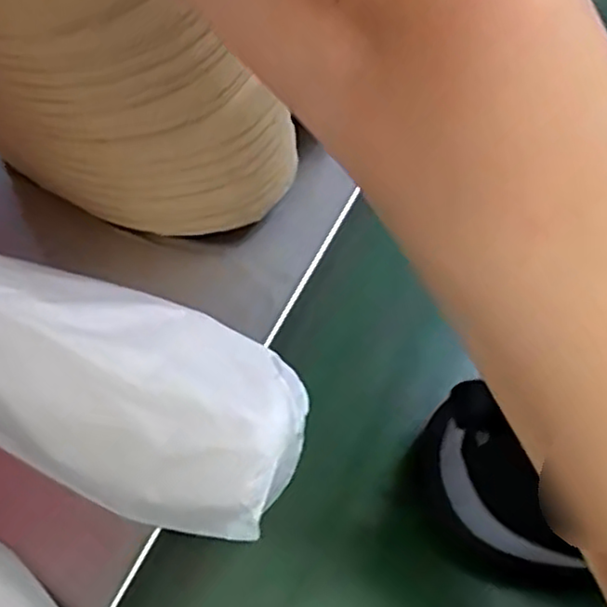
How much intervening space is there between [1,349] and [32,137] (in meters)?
0.135

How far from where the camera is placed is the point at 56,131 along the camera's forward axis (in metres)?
0.360

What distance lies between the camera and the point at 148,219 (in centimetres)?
40.1

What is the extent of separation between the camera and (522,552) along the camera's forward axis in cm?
31.1

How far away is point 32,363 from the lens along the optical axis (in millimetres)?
301

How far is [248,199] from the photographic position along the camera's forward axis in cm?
38.3

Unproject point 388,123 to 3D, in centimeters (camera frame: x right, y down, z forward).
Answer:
(2.0, -4.2, 16.3)

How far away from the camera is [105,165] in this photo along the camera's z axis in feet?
1.220

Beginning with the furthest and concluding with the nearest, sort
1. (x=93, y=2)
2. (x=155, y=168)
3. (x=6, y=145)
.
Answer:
(x=6, y=145)
(x=155, y=168)
(x=93, y=2)

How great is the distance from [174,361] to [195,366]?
0.010 meters

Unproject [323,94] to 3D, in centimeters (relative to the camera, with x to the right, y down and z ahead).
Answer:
(0.5, -5.1, 17.1)

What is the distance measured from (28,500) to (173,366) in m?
0.181

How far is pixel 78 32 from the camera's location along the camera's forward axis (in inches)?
11.97

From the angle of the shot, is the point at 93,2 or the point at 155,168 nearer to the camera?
the point at 93,2

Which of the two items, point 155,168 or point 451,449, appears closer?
point 451,449

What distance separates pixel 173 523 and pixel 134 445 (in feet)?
0.139

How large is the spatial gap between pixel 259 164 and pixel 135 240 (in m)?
0.105

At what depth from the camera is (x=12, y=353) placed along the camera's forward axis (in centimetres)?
30.0

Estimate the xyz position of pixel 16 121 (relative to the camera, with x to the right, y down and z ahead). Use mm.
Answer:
(-153, -97, 371)

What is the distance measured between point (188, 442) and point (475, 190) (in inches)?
7.62

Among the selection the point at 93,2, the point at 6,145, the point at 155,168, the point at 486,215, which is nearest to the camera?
the point at 486,215

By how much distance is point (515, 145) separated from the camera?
0.148 m
